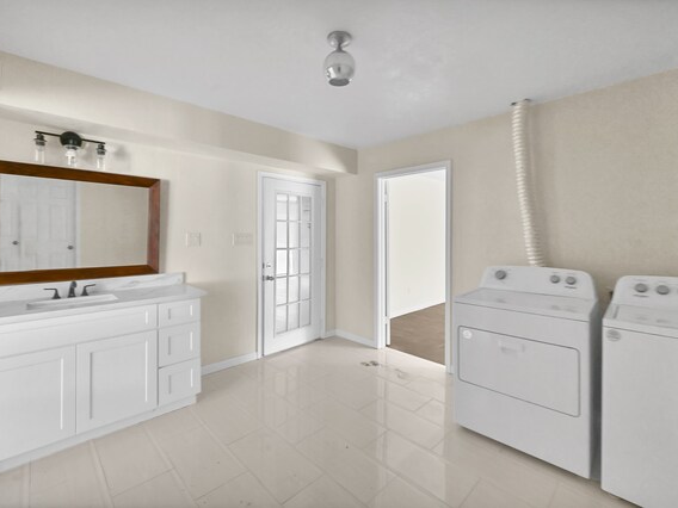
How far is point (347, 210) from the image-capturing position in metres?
4.06

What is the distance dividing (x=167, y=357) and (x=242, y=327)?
1020 mm

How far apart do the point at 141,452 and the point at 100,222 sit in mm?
1651

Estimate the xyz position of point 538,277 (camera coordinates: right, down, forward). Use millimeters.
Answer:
(1429, 168, 2420)

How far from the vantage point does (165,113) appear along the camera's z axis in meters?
2.38

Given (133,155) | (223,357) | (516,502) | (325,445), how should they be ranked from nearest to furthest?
(516,502), (325,445), (133,155), (223,357)

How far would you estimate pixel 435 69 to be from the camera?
6.79 feet

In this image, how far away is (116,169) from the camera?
2.47 meters

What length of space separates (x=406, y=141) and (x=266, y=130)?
4.74 ft

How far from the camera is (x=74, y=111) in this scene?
2.00m

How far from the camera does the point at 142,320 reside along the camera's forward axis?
2.21m

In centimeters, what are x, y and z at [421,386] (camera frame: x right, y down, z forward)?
(72, 116, 290)

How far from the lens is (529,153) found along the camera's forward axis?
8.57ft

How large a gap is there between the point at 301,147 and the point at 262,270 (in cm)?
133

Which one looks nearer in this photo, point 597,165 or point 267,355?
point 597,165

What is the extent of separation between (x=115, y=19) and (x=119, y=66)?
19.3 inches

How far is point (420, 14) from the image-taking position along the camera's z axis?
1556 millimetres

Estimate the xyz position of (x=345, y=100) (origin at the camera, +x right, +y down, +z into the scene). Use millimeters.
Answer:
(44, -1174, 2511)

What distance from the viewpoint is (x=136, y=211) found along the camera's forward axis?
259 cm

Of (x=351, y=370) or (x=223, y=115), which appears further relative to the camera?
(x=351, y=370)

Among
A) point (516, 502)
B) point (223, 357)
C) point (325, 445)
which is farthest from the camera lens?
point (223, 357)

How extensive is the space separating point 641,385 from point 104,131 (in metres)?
3.52

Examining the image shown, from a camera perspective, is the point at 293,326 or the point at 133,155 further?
the point at 293,326
